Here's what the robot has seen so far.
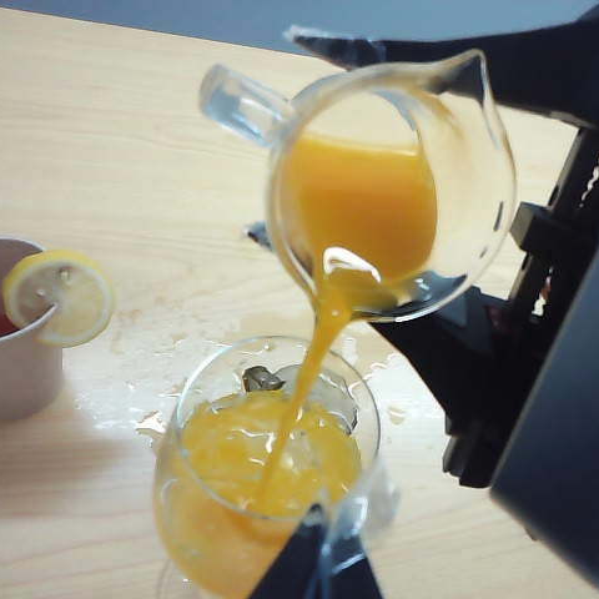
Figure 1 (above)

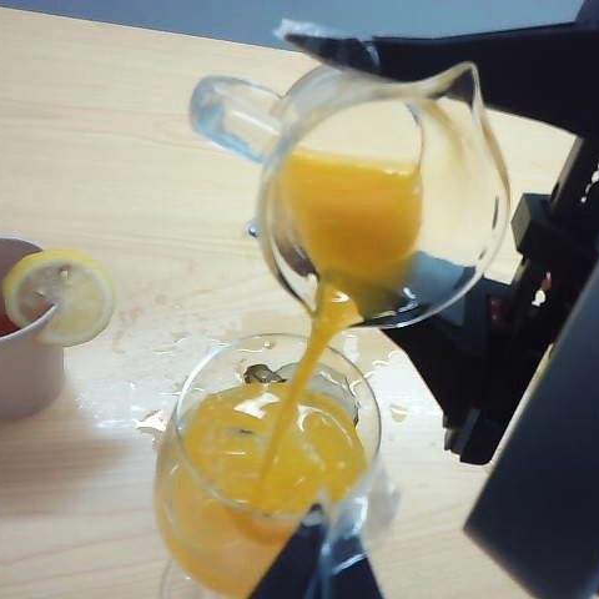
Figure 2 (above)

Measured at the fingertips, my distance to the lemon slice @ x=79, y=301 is 0.26 meters.
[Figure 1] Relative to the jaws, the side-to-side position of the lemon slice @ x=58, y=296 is 0.16 meters left.
